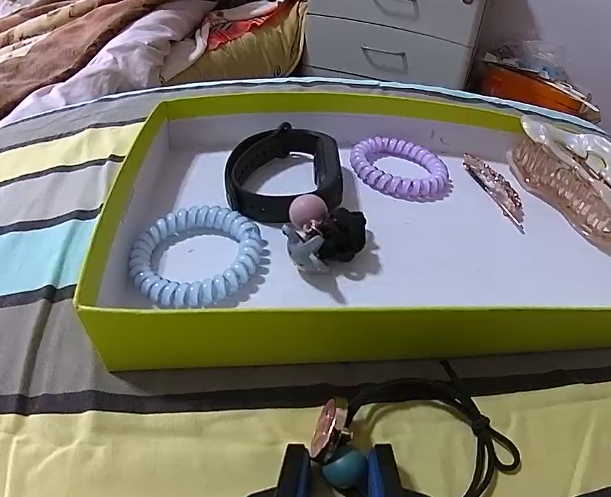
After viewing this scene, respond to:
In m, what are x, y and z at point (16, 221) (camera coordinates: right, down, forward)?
(-0.158, -0.024, 0.199)

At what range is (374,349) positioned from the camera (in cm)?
13.5

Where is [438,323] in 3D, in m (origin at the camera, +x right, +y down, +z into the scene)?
(0.041, 0.022, 0.126)

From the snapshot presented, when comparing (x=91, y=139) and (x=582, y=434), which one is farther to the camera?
(x=91, y=139)

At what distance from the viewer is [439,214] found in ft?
0.673

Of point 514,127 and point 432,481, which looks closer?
point 432,481

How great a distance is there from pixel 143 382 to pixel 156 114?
0.467 feet

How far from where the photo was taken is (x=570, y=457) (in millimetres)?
118

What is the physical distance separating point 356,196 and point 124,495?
0.537 feet

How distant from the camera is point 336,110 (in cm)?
23.6

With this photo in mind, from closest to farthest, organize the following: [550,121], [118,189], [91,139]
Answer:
[118,189], [91,139], [550,121]

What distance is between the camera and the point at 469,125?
9.61 inches

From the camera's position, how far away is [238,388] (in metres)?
0.135

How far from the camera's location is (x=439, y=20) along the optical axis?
0.815 meters

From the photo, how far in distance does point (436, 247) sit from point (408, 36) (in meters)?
0.850

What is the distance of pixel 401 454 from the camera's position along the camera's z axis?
120 mm

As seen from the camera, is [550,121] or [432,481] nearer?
[432,481]

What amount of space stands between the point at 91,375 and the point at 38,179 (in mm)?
157

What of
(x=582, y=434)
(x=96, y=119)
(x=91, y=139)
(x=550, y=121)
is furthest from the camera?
(x=550, y=121)

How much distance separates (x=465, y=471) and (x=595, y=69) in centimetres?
143.4

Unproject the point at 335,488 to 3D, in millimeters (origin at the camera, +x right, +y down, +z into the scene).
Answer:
(8, 70, 111)

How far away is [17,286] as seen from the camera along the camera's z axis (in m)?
0.165

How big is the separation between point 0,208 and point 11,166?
0.054 metres
